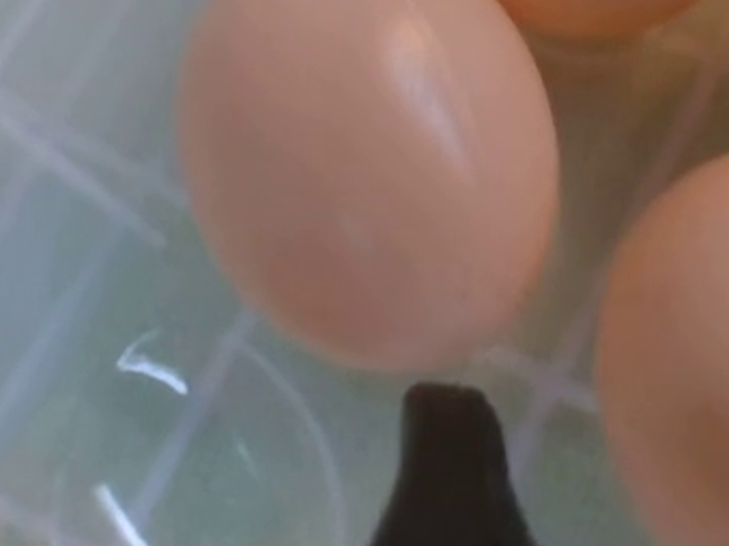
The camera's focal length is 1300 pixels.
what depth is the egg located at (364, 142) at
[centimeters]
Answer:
About 13.3 centimeters.
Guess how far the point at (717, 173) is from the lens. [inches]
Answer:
I'd say 5.4 inches.
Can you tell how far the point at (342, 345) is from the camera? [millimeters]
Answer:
The depth is 143 millimeters.
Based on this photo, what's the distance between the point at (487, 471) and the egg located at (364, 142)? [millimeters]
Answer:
46 millimeters or so.
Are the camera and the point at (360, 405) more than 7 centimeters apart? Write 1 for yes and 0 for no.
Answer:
1
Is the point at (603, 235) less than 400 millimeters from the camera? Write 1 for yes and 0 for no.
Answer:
1
